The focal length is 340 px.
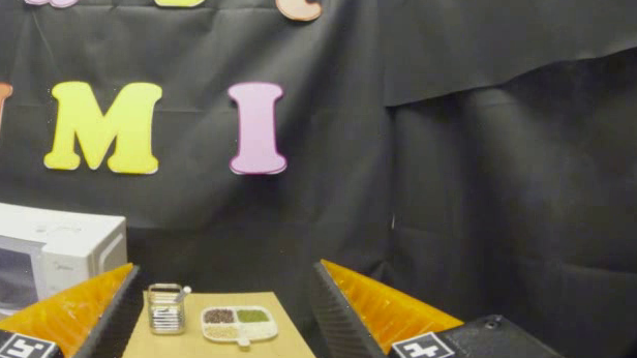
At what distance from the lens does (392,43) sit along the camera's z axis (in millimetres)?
1006

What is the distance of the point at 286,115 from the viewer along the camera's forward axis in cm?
96.1

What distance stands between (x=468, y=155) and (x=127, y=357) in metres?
0.884

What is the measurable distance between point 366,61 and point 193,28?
1.906 ft

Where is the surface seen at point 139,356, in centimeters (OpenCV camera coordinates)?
(-29.5, 39.8, 47.4)

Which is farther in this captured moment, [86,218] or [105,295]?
[86,218]

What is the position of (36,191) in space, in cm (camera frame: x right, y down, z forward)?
(-79.4, 7.4, 69.7)

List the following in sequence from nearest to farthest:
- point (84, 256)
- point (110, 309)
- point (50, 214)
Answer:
point (110, 309) → point (84, 256) → point (50, 214)

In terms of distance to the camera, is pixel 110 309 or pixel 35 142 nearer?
pixel 110 309

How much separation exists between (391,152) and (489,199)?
1.385ft

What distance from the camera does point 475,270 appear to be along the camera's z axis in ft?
2.374

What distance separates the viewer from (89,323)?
85mm

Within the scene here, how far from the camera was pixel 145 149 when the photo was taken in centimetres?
84.1

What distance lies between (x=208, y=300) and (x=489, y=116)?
0.866 metres

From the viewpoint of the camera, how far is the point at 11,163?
0.650 meters

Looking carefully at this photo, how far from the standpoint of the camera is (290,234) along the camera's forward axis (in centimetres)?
100.0

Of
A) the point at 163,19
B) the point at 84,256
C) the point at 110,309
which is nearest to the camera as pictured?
the point at 110,309

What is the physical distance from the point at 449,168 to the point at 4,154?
1264 millimetres

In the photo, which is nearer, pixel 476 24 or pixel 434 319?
pixel 434 319

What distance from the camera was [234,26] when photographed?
912 mm

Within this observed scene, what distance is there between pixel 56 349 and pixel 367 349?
9.1 cm

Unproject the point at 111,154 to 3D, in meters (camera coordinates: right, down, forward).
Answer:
(-0.586, -0.068, 0.805)

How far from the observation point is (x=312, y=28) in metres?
0.987
